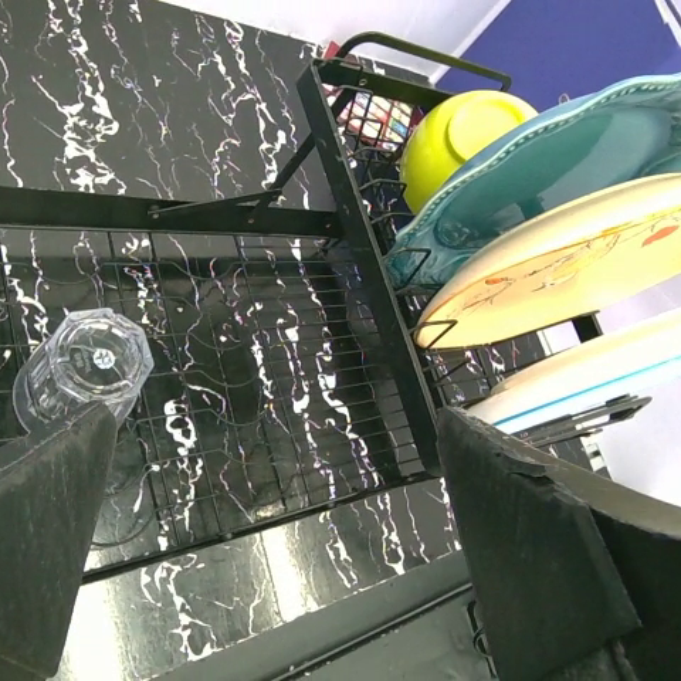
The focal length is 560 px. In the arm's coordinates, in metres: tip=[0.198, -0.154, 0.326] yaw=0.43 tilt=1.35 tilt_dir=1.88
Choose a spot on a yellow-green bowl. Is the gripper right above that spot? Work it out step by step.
Yellow-green bowl: pixel (468, 121)
Where the gripper would land: (69, 536)
Error right in the image ≈ 0.165 m
Error up in the image ≈ 0.248 m
Image right, in the arm's axes = (cos(yaw), sin(yaw)) = (cos(0.43), sin(0.43)) = (0.909, 0.417)
Image up, in the arm's axes = (-sin(yaw), cos(yaw)) = (-0.417, 0.909)
Move = error right × image right + error up × image up = 0.165 × (0.909, 0.417) + 0.248 × (-0.417, 0.909) = (0.047, 0.294) m
Goal = tip + move = (0.198, -0.154) + (0.047, 0.294) = (0.245, 0.140) m
Length of the move = √(0.047² + 0.294²) = 0.298 m
Lined up (within 0.02 m)? 0.298 ≥ 0.02, so no
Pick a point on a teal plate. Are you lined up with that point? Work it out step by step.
Teal plate: pixel (644, 126)
Where the gripper would land: (69, 536)
Error right in the image ≈ 0.203 m
Error up in the image ≈ 0.188 m
Image right, in the arm's axes = (cos(yaw), sin(yaw)) = (cos(0.43), sin(0.43)) = (0.909, 0.417)
Image up, in the arm's axes = (-sin(yaw), cos(yaw)) = (-0.417, 0.909)
Move = error right × image right + error up × image up = 0.203 × (0.909, 0.417) + 0.188 × (-0.417, 0.909) = (0.106, 0.256) m
Goal = tip + move = (0.198, -0.154) + (0.106, 0.256) = (0.304, 0.102) m
Length of the move = √(0.106² + 0.256²) = 0.277 m
Lined up (within 0.02 m)? 0.277 ≥ 0.02, so no
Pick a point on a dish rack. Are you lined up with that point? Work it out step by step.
Dish rack: pixel (291, 397)
Where the gripper would land: (69, 536)
Error right in the image ≈ 0.186 m
Error up in the image ≈ 0.144 m
Image right, in the arm's axes = (cos(yaw), sin(yaw)) = (cos(0.43), sin(0.43)) = (0.909, 0.417)
Image up, in the arm's axes = (-sin(yaw), cos(yaw)) = (-0.417, 0.909)
Move = error right × image right + error up × image up = 0.186 × (0.909, 0.417) + 0.144 × (-0.417, 0.909) = (0.109, 0.208) m
Goal = tip + move = (0.198, -0.154) + (0.109, 0.208) = (0.307, 0.054) m
Length of the move = √(0.109² + 0.208²) = 0.235 m
Lined up (within 0.02 m)? 0.235 ≥ 0.02, so no
